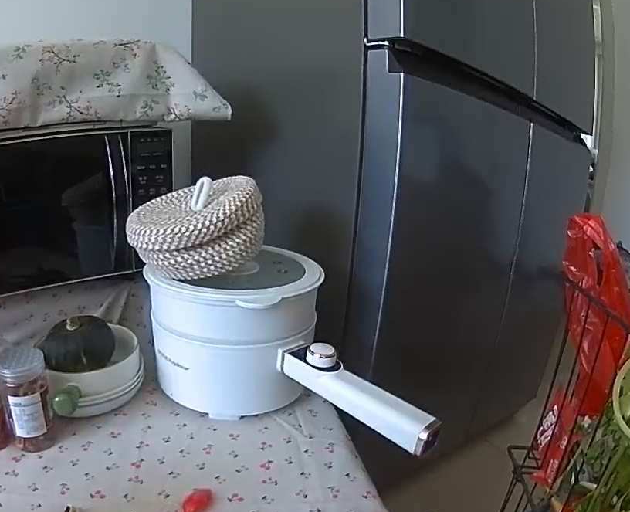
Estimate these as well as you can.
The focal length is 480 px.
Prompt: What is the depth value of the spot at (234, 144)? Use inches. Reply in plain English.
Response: The distance from the camera to the spot at (234, 144) is 37.0 in.

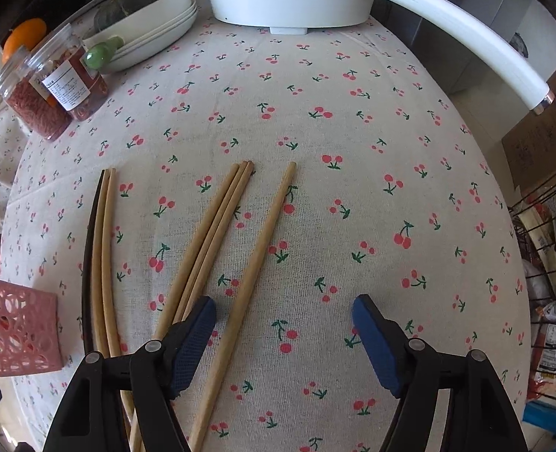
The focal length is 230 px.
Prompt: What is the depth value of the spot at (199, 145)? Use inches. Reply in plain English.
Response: The distance from the camera to the spot at (199, 145) is 6.0 in.

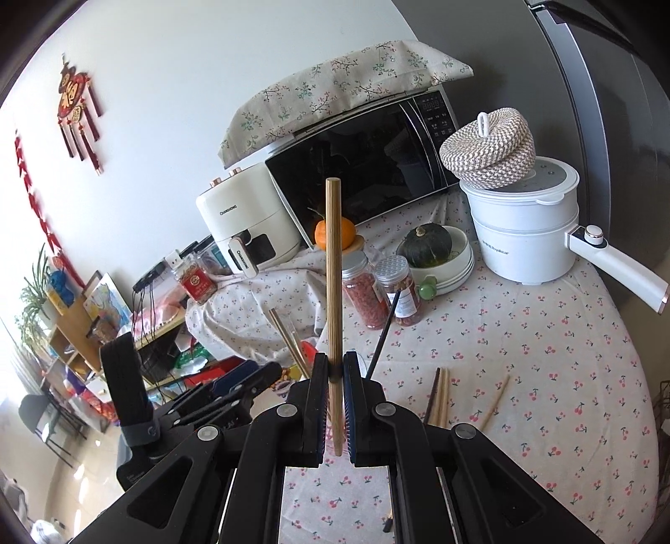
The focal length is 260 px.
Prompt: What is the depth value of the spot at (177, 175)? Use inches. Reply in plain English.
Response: The distance from the camera to the spot at (177, 175) is 30.6 in.

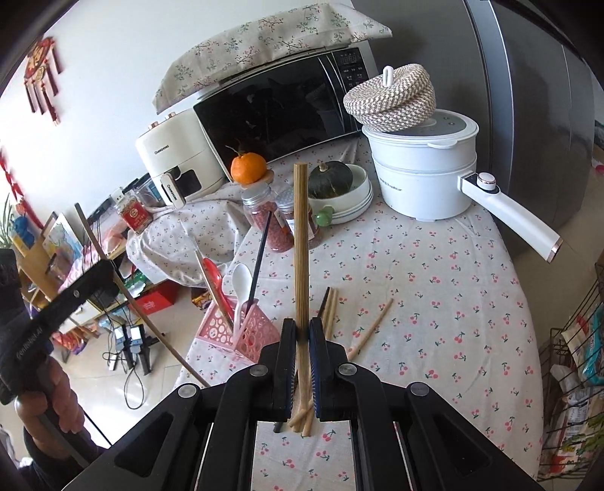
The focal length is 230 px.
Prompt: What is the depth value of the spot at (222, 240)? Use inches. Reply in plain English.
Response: The distance from the camera to the spot at (222, 240) is 28.3 in.

